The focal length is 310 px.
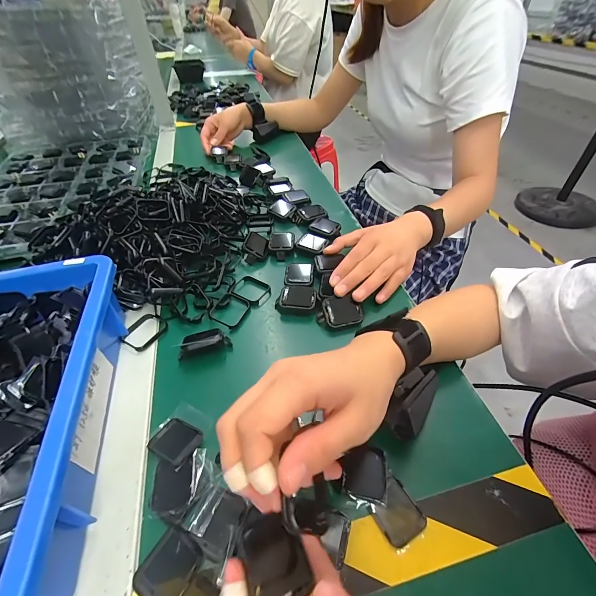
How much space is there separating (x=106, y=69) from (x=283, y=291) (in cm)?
72.0

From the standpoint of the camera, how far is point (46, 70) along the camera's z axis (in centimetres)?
67.1

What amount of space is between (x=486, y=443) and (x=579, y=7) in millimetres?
2229

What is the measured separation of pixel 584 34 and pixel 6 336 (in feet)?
7.727

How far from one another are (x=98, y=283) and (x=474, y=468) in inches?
14.39

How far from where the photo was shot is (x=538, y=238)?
170.6cm

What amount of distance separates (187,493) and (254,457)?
0.119 m

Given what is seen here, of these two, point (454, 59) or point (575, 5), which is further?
point (575, 5)

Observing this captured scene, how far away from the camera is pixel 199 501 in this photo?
0.232m

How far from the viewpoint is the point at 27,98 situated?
0.698 m

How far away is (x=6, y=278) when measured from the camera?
1.009 ft

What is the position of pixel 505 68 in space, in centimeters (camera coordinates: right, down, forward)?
(29.3, -32.4, 44.1)

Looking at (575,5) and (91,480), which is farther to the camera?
(575,5)

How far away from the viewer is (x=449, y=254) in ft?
2.389

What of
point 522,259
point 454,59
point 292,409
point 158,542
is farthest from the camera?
point 522,259

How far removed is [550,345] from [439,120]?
0.486 m

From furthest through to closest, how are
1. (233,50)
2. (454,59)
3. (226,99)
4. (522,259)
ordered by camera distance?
1. (522,259)
2. (233,50)
3. (226,99)
4. (454,59)

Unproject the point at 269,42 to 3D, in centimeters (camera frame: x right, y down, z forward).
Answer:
(-11.5, -103.5, 126.4)

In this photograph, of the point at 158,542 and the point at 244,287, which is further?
the point at 244,287

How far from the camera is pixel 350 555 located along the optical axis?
0.699ft

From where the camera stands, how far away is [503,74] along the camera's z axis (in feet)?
1.448

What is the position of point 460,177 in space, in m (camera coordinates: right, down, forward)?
(0.281, -0.209, 0.541)

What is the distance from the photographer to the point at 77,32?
64.0 centimetres
